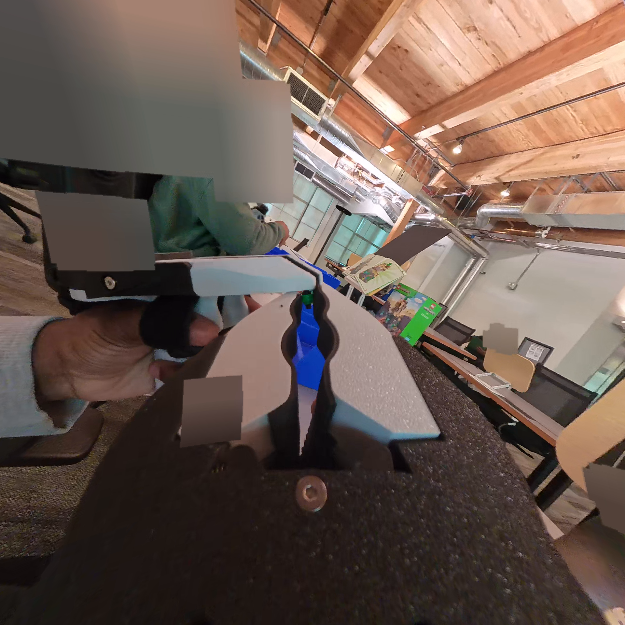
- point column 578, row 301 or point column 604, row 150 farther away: point column 578, row 301
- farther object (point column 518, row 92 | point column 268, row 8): point column 268, row 8
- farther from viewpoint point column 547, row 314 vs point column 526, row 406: point column 547, row 314
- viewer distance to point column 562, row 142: 3.1 meters
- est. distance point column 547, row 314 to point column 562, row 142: 2.5 meters
